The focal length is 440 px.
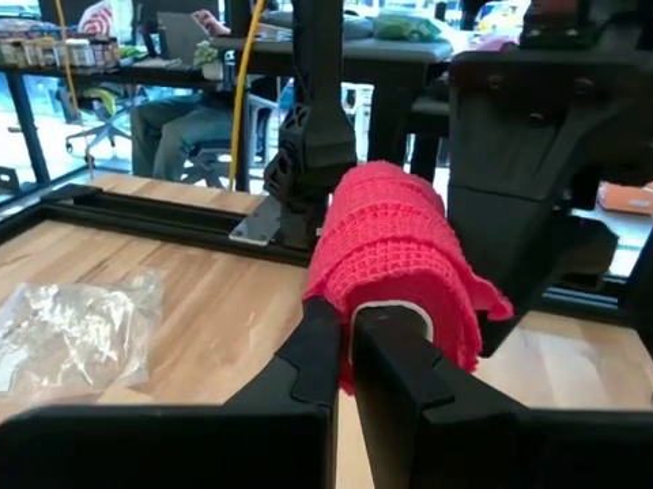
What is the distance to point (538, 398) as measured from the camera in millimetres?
373

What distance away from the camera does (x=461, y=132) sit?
0.17 meters

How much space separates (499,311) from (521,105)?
72 millimetres

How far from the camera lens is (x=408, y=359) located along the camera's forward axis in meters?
0.07

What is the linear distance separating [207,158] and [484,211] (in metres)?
2.26

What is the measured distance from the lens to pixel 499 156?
0.531 feet

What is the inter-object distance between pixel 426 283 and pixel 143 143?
2.46 metres

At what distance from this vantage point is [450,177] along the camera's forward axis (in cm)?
16.9

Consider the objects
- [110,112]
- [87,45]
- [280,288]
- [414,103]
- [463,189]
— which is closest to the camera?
[463,189]

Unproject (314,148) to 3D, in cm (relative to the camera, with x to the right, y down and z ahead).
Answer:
(-1.2, -9.7, 44.5)

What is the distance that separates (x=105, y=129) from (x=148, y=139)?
112.0 centimetres

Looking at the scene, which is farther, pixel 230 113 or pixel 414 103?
pixel 230 113

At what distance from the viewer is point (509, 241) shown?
0.15m

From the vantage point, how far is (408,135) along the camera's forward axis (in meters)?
0.84

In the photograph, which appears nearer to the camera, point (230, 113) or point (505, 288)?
point (505, 288)

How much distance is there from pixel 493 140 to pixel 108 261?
0.48 m

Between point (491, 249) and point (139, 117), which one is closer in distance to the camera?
point (491, 249)

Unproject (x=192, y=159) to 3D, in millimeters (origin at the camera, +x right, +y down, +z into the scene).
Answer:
(-693, -438, 2229)

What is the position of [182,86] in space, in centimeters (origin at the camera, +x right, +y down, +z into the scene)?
(-58.5, -64.5, 175.2)

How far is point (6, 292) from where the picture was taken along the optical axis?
0.44 m

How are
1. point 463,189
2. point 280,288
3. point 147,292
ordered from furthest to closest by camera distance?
point 280,288
point 147,292
point 463,189

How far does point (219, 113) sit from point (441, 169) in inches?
54.85

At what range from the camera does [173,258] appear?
1.714 ft
